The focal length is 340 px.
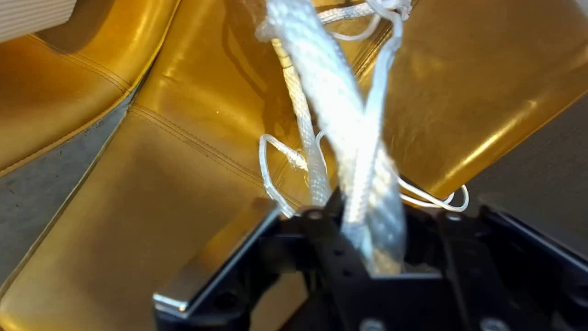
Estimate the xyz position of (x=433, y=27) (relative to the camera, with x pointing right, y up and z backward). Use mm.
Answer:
(158, 156, -380)

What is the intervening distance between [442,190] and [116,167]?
0.413 m

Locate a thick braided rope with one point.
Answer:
(331, 88)

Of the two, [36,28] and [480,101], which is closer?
[36,28]

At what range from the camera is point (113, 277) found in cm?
29.5

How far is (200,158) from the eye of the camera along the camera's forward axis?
0.425 metres

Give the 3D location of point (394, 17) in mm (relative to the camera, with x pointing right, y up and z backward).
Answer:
(108, 159, -362)

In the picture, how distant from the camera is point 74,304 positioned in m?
0.268

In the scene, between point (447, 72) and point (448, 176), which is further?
point (448, 176)

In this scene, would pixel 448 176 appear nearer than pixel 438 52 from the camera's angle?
No

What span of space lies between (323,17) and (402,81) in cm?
12.3

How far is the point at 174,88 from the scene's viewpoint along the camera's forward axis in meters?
0.414

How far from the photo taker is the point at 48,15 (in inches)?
13.68

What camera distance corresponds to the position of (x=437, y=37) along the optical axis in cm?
38.5

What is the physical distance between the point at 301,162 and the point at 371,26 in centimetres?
19.1

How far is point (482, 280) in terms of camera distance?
0.272 ft

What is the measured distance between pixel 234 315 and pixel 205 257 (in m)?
0.024

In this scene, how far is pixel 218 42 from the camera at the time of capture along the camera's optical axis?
39.5 cm
